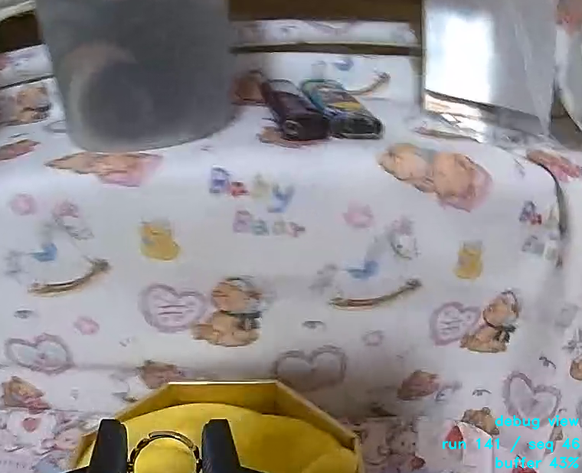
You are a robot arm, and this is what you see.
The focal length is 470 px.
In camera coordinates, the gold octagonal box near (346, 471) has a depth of 0.164 m.
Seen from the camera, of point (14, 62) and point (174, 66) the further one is point (14, 62).
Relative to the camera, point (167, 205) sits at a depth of 0.174 m.
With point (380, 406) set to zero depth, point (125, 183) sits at -0.069 m.
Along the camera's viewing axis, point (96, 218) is 0.173 m out.
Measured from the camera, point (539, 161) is 0.193 m away.
